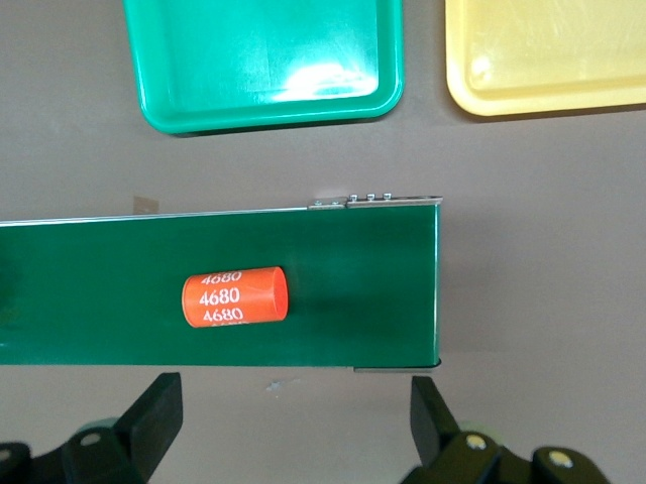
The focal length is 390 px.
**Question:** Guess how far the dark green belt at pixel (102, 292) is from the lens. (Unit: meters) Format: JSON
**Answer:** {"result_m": 0.375}

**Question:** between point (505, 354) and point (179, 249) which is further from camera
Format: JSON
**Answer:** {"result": "point (505, 354)"}

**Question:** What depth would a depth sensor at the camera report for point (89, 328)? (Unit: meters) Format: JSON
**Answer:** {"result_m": 0.385}

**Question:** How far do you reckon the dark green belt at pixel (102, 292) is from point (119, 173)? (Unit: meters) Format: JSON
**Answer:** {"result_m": 0.132}

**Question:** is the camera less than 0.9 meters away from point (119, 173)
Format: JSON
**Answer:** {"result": true}

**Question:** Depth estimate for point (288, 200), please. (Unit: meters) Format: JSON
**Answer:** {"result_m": 0.408}

